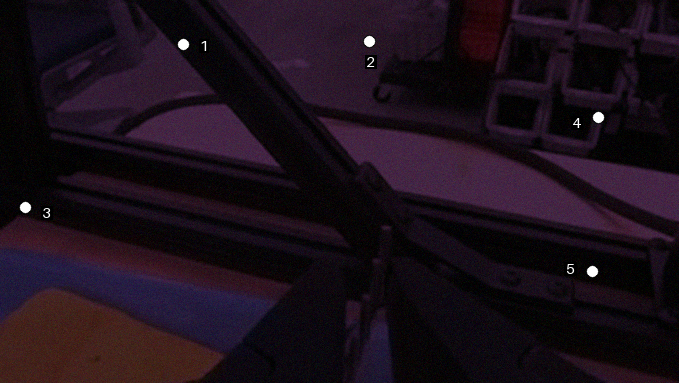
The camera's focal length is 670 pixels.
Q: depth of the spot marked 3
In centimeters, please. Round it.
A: around 35 cm
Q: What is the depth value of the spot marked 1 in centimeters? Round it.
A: around 27 cm
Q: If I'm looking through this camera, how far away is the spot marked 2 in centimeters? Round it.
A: around 290 cm
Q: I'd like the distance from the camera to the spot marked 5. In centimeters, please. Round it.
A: around 33 cm
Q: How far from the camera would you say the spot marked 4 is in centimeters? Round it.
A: around 176 cm
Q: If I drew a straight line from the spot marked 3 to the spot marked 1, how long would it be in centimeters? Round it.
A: around 15 cm
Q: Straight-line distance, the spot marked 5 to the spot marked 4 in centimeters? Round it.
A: around 156 cm
